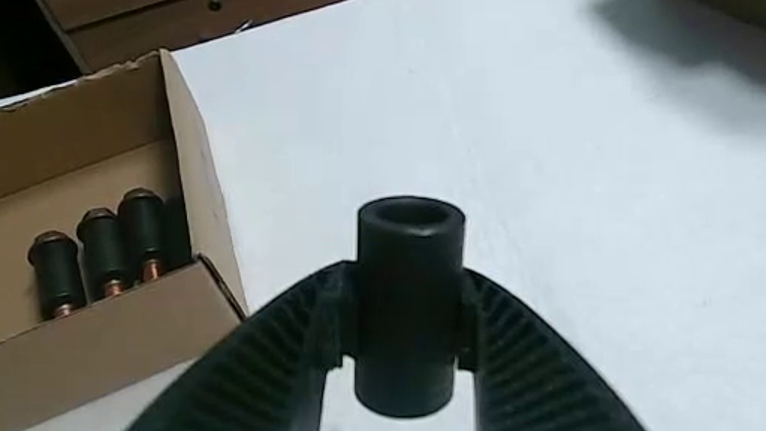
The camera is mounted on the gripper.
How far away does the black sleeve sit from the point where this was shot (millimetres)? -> 123
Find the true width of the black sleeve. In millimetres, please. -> 20
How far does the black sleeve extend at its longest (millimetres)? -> 43
